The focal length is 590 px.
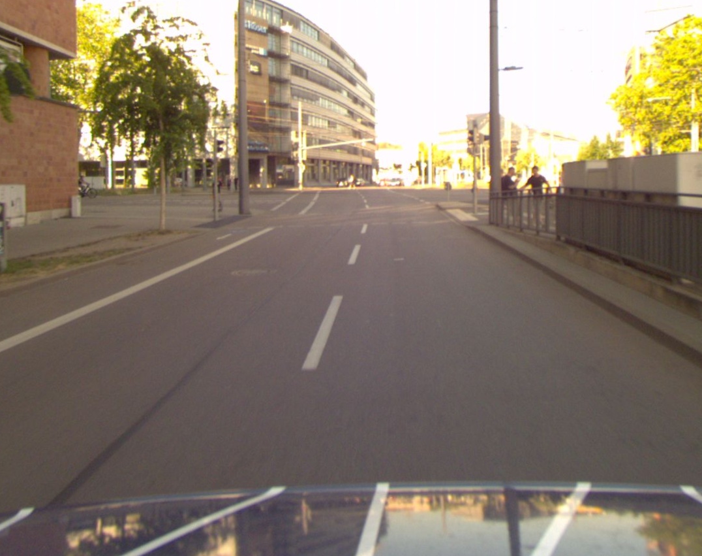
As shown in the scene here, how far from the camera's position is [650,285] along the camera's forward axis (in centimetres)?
676

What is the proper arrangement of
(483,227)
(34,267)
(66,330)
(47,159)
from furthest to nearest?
(47,159) > (483,227) > (34,267) > (66,330)

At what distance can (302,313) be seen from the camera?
7.73 metres

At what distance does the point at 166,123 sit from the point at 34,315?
10701 millimetres

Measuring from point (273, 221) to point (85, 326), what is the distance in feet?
53.2

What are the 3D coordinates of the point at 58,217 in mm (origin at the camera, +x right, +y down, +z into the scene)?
(-10934, -2396, 23034)

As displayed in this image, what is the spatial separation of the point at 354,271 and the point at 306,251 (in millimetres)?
3315

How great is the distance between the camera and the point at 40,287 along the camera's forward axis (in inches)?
398

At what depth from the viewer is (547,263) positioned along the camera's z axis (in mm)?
9972

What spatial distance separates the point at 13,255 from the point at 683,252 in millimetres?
13389

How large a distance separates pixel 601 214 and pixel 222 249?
31.5 ft

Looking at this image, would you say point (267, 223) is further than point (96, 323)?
Yes

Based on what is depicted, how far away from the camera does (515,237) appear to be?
13.1 m

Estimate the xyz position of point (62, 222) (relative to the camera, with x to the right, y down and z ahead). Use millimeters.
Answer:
(-10619, -2207, 22682)

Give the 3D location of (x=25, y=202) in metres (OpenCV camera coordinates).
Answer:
(-10.85, -2.67, 20.47)

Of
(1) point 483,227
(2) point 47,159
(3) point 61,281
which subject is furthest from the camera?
(2) point 47,159

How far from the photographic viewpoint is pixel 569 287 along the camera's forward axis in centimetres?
796

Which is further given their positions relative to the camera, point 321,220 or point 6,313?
point 321,220

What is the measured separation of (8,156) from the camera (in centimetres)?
1980

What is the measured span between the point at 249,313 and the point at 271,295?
1132 mm

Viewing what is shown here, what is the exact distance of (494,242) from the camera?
512 inches

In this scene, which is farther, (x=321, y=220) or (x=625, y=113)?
(x=625, y=113)

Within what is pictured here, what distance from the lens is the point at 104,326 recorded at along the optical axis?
7541 millimetres
